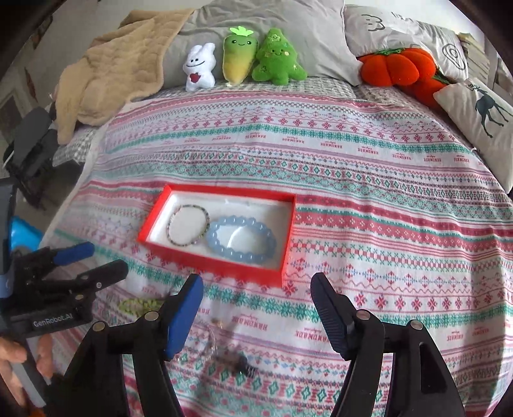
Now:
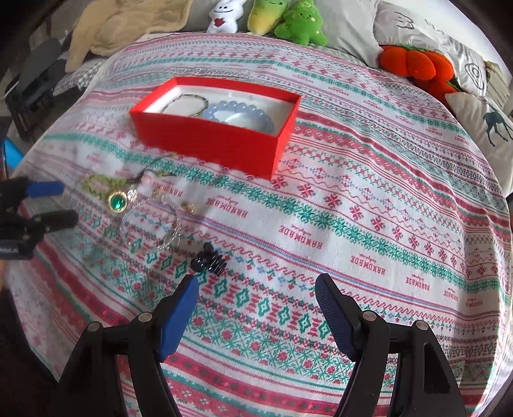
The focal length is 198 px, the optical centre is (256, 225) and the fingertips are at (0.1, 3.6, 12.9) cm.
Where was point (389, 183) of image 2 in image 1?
[391, 253]
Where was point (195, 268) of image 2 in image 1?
[235, 374]
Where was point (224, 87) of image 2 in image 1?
[220, 193]
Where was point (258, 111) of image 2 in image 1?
[258, 224]
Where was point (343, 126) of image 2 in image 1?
[342, 200]
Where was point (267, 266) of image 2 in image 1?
[289, 361]
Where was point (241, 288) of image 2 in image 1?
[272, 381]
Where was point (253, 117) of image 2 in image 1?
[254, 231]
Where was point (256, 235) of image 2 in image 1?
[278, 341]
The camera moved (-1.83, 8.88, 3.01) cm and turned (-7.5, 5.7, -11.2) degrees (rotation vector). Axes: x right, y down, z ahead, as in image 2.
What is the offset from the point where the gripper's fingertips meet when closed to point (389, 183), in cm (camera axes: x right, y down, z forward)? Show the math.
Match in image 1: (391, 253)
Lens distortion: too large to triangulate
Estimated depth ≈ 20.0 cm
Right of the camera ≈ 16.2 cm
Down from the camera ≈ -5.2 cm
From the fingertips = (right, down, depth) - fingertips = (16.2, -5.2, 20.0) - (0.1, 3.6, 12.9) = (16.1, -8.8, 7.1) cm
If I closed now, would that point be between the fingertips? no
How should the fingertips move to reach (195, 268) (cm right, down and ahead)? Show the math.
Match in image 1: (235, 374)
Lens distortion: too large to triangulate
Estimated depth ≈ 14.4 cm
Right of the camera ≈ -4.7 cm
Down from the camera ≈ 3.3 cm
From the fingertips = (right, down, depth) - fingertips = (-4.7, 3.3, 14.4) - (0.1, 3.6, 12.9) = (-4.8, -0.3, 1.5) cm
If I closed now, would that point be between the fingertips? no
